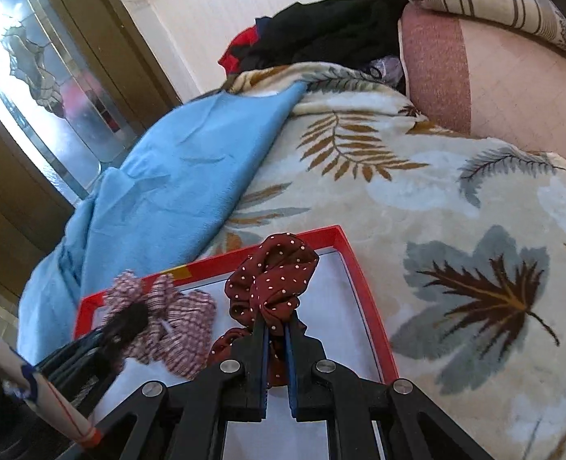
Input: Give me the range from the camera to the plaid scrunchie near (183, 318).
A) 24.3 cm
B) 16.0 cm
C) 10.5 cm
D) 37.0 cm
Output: B
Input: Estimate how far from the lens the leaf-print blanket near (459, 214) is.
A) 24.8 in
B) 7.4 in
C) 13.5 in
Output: B
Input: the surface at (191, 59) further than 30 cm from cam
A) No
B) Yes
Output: B
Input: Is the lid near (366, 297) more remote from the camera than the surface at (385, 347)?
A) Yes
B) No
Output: A
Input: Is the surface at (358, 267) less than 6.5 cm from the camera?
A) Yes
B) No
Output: B
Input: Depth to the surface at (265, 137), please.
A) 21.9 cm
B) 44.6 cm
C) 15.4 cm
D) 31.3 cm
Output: D
